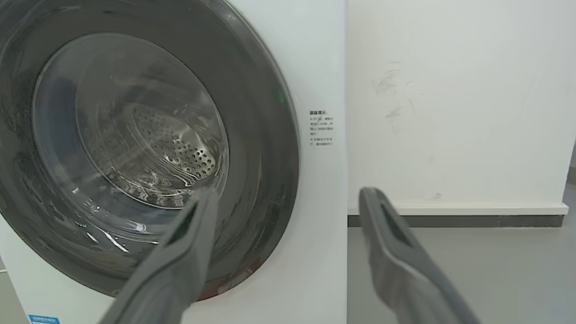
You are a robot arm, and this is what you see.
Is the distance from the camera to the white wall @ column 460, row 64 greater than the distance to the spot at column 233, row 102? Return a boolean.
true
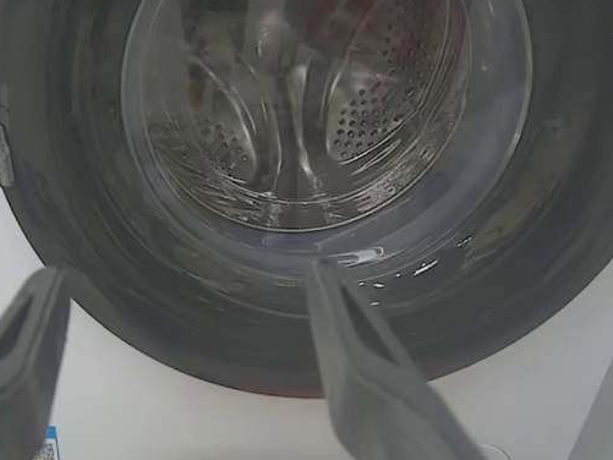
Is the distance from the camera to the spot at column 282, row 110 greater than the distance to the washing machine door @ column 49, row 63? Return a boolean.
true
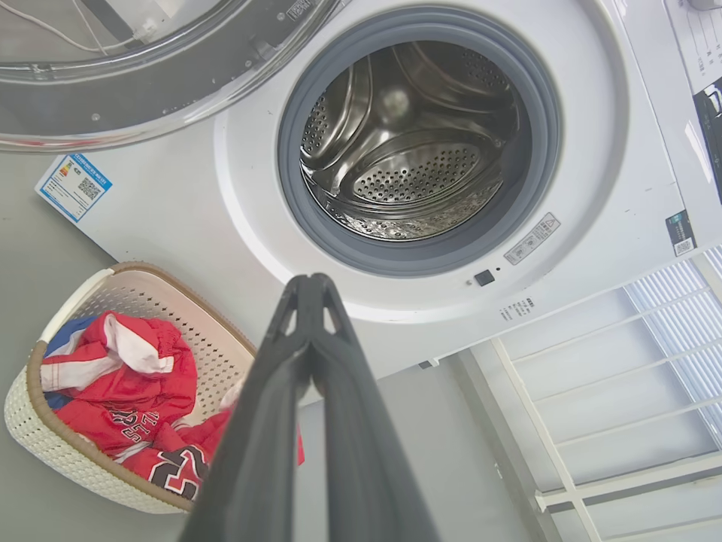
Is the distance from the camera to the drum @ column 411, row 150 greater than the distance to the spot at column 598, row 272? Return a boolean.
true
